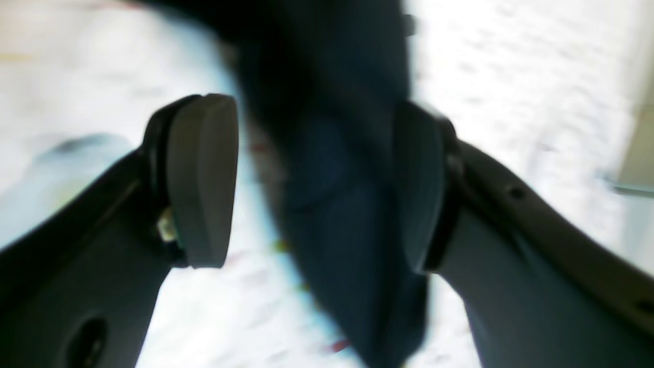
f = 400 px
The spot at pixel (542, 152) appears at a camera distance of 380mm.
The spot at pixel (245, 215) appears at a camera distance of 204mm.
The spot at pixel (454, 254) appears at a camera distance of 87mm.
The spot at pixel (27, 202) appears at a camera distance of 146mm.
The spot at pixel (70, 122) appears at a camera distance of 151mm.
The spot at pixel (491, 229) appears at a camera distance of 74mm.
